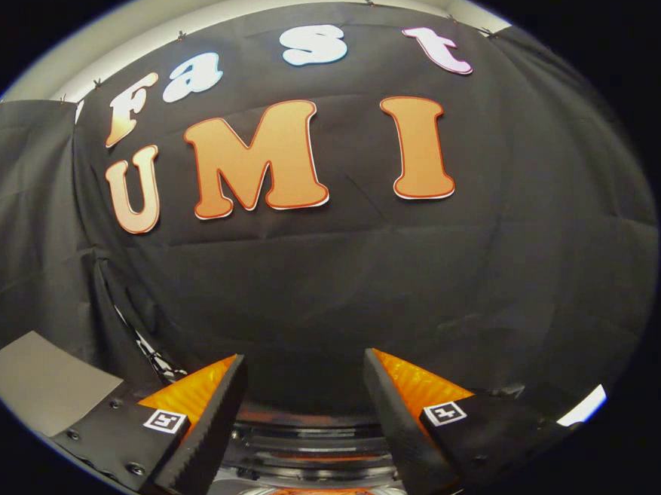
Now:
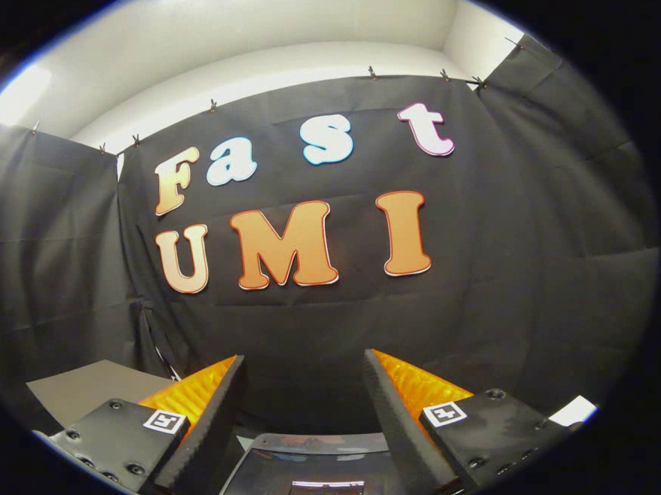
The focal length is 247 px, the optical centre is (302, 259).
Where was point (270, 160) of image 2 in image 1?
[239, 66]
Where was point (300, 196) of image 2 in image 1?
[275, 97]
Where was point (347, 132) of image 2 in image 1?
[340, 38]
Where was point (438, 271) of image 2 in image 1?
[462, 201]
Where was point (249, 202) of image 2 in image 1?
[209, 112]
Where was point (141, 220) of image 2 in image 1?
[94, 159]
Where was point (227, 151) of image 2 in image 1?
[189, 68]
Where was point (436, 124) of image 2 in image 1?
[449, 47]
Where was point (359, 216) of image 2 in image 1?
[357, 120]
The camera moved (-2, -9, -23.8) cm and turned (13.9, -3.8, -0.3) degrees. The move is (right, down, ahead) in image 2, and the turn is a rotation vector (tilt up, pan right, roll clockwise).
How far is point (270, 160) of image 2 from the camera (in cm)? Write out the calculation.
In image 1: (239, 66)
Lens distortion: too large to triangulate
Estimated depth ≈ 91.5 cm
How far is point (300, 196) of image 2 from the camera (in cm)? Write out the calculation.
In image 1: (275, 97)
Lens distortion: too large to triangulate
Estimated depth ≈ 86.7 cm
